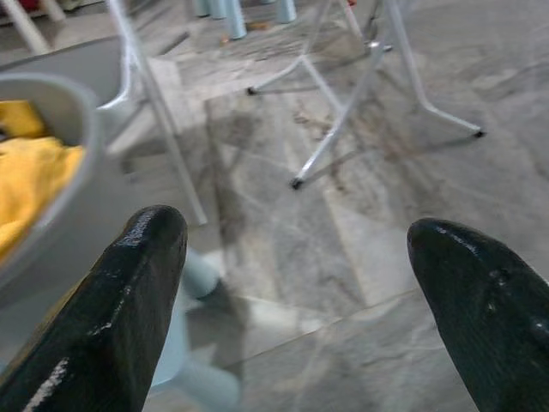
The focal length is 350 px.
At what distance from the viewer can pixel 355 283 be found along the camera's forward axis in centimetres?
84.7

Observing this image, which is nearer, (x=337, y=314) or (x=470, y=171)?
(x=337, y=314)

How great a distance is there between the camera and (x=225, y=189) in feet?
3.48

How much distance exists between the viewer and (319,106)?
1244 mm

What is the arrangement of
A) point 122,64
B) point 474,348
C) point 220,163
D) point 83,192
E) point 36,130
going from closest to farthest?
point 474,348
point 83,192
point 36,130
point 122,64
point 220,163

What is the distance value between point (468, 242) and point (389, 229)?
0.88 meters

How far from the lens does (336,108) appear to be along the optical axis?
1045 mm

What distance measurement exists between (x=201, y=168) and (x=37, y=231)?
888 millimetres

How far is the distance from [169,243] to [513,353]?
7.4 cm

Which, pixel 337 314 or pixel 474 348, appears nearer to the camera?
pixel 474 348

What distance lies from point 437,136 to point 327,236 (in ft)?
1.66

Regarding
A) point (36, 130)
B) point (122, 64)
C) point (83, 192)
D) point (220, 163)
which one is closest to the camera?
point (83, 192)

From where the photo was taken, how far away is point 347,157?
108.0 centimetres

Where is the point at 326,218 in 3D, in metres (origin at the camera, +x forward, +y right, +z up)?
(0.959, 0.132, -0.035)

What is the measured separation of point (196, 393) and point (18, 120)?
19.33 inches

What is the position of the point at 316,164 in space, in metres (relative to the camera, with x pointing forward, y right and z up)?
(1.077, 0.119, 0.128)

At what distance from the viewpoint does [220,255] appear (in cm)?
92.9

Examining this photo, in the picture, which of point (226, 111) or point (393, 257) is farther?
point (226, 111)

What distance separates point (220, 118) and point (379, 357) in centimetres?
93.9

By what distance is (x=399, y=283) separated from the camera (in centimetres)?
83.3

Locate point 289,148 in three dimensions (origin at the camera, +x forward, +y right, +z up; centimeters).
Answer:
(113.1, 3.6, 18.5)

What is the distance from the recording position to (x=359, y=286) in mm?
842

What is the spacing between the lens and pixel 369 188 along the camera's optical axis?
3.282 ft
